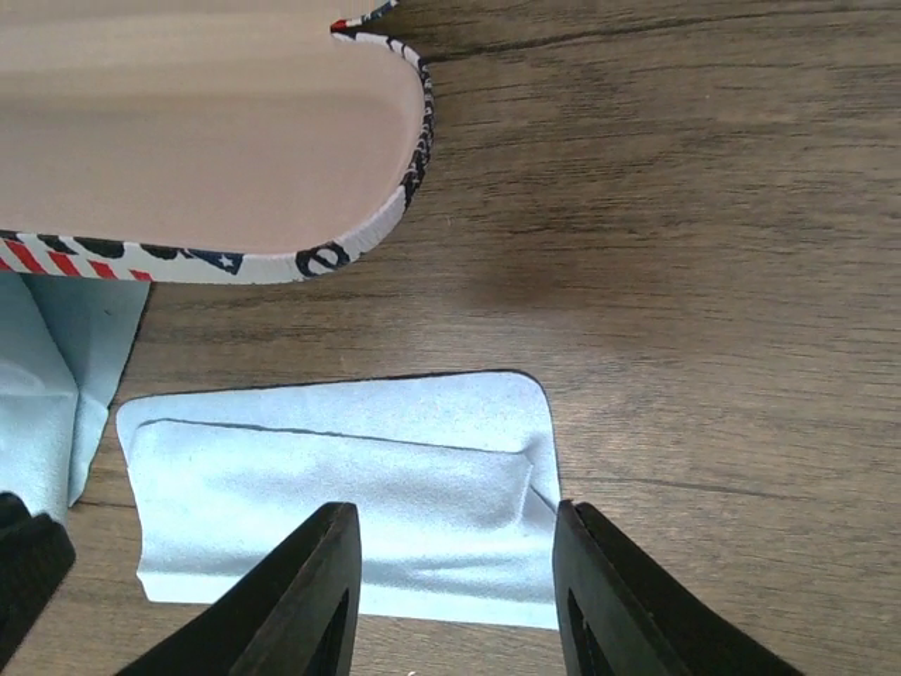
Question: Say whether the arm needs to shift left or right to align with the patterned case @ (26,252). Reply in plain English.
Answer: Compared with the jaws, the patterned case @ (26,252) is off to the left.

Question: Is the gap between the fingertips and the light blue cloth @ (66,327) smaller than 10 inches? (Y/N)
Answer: Y.

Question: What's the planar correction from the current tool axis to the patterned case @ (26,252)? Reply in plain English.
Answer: The alignment correction needed for the patterned case @ (26,252) in the tool frame is 3.2 inches to the left and 1.7 inches up.

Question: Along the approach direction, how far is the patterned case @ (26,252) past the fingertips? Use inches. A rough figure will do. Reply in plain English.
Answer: The approach-axis offset between the TCP and the patterned case @ (26,252) is 1 inch.

